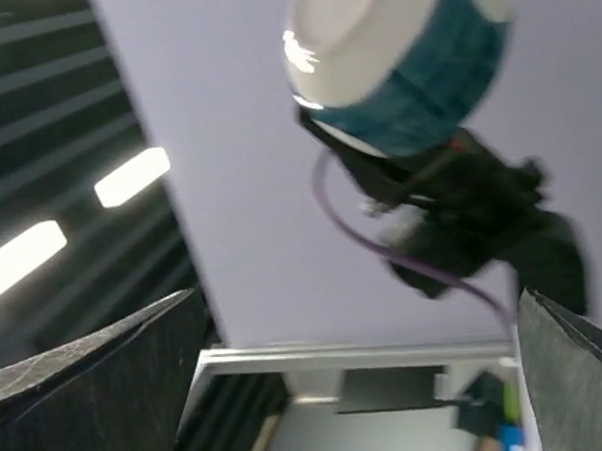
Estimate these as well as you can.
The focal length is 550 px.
fingers to the bowl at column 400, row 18 forward along the approach axis ... 13.1 cm.
left or right from the jaws to the bowl ... Right.
